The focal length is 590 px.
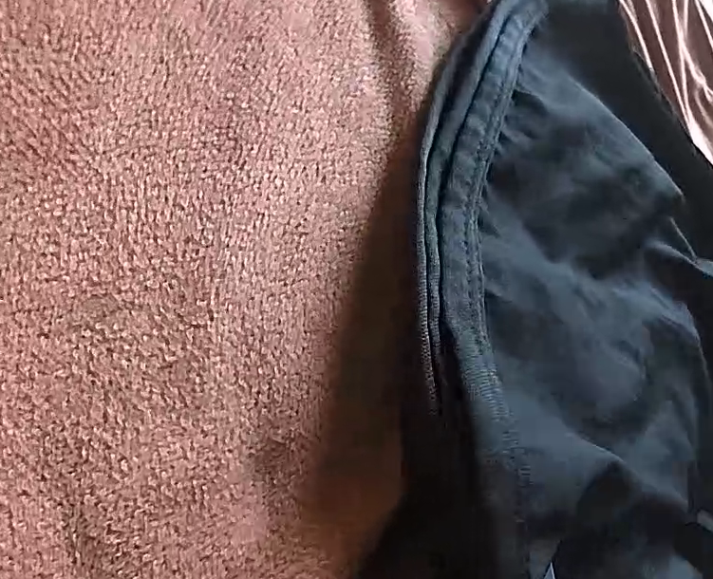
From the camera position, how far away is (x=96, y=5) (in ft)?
0.294

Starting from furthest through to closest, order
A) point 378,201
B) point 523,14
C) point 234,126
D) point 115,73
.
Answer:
point 523,14, point 378,201, point 234,126, point 115,73

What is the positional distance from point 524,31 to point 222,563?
0.624 ft

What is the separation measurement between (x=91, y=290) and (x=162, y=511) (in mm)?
35

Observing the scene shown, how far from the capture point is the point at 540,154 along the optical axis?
0.190m

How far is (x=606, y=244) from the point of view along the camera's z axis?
0.197 meters

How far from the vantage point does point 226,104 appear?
109 millimetres

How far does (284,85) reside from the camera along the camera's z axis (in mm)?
121

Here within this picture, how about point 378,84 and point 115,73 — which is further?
point 378,84

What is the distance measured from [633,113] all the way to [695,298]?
89 millimetres

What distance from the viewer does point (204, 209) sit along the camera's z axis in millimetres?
103

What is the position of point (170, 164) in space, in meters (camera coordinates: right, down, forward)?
(-0.033, -0.023, 0.098)

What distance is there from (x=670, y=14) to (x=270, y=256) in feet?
1.592

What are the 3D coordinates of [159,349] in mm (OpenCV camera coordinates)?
(-32, 8, 90)

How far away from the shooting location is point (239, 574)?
3.58 inches

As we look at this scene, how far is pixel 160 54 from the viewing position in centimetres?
9.8

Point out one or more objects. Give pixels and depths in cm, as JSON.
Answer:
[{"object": "brown blanket", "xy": [64, 238], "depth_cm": 8.0}]

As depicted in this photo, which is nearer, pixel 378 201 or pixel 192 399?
pixel 192 399
